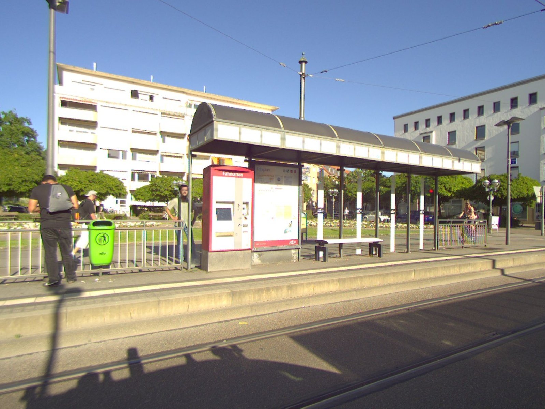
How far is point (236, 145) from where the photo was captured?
7068 mm

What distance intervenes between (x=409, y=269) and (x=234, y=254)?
3.52m

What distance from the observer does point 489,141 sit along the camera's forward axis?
46.6 meters

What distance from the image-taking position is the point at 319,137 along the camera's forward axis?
255 inches

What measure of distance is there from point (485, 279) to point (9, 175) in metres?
31.7

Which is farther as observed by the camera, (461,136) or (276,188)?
(461,136)

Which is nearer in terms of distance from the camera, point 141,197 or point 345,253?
point 345,253

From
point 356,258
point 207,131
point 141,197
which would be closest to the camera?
point 207,131

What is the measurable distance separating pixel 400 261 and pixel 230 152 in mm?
4342

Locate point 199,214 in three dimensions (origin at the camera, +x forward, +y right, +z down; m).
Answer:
(6.35, -1.37, 0.19)

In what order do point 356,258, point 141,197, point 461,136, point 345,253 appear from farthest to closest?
point 461,136, point 141,197, point 345,253, point 356,258

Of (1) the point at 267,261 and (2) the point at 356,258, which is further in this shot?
(2) the point at 356,258

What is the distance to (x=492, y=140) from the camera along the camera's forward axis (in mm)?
46331

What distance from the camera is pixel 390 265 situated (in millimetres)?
6797

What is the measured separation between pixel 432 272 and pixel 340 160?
3.29m

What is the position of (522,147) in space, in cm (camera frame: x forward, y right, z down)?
(4313, 3227, -711)

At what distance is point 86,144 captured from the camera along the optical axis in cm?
4430

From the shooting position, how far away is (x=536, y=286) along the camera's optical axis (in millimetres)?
6704

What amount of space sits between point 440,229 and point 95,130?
4261cm

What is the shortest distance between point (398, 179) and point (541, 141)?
1733 cm

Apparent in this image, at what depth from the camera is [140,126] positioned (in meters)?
47.6

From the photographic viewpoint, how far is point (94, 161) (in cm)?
4326

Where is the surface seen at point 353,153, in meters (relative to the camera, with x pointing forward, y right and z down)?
(6.95, 1.67, -1.02)
